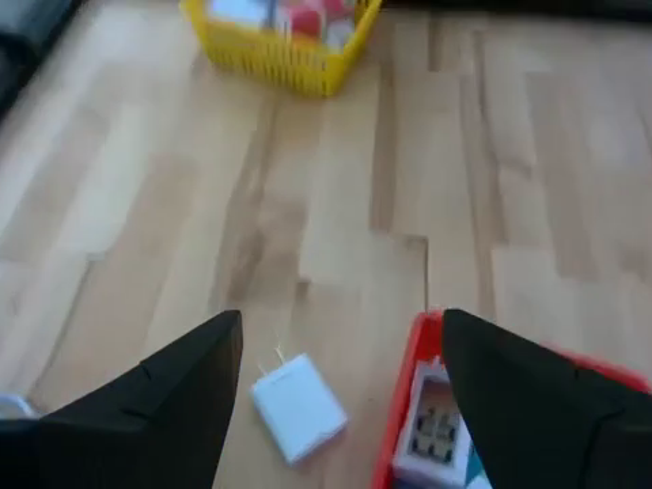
Where do I need to move, side to side and up and down, to be pointing at the white block at (298, 406)? A rough figure will do.
=> 14mm to the left / 100mm down
I need to point straight at the red basket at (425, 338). How much left/right, how much up/down? A rough figure will do.
=> 55mm to the right / 72mm down
Would the hand remain short of the white block at (298, 406) following a 200mm forward move along its axis?
=> no
remaining gripper advance to the red basket? A rough figure will do.
=> roughly 111mm
